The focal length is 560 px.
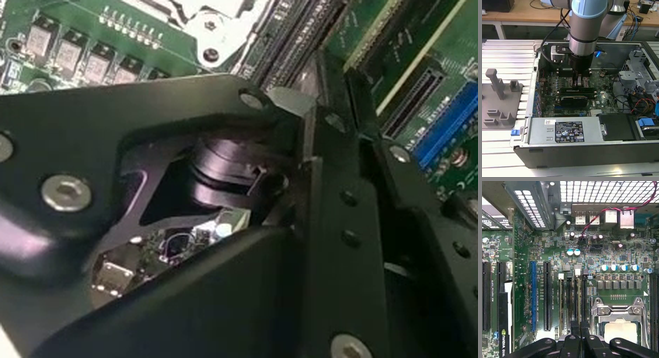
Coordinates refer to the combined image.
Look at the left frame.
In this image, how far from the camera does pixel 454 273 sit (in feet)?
0.291

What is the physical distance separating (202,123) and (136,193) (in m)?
0.017

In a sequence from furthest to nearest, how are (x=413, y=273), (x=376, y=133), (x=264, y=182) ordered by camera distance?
(x=376, y=133), (x=264, y=182), (x=413, y=273)

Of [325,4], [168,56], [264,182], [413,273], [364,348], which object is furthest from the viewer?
[168,56]

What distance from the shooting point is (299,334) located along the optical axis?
0.067m

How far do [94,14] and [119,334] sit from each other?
0.146 meters

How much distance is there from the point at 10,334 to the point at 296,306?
0.034m

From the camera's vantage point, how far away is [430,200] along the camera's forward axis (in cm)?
11.7

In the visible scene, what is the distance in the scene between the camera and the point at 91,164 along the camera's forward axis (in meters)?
0.082

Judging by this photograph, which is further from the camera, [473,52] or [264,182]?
[473,52]

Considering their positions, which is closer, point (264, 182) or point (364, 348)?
point (364, 348)

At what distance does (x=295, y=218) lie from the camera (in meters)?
0.095

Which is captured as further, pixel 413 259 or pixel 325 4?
pixel 325 4

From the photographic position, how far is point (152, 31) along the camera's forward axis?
0.189 meters

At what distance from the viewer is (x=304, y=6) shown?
0.577 ft

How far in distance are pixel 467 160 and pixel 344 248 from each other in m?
0.109

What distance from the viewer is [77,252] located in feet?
0.241

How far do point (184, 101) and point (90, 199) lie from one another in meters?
0.035

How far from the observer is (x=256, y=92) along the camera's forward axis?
12.1cm

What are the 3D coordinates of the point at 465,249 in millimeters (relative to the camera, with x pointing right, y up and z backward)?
(40, -13, -97)

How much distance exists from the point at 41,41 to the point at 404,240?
141 mm

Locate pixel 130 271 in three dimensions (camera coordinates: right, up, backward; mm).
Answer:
(-44, -38, -242)

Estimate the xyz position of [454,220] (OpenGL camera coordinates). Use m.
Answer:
(0.046, -0.009, -0.117)
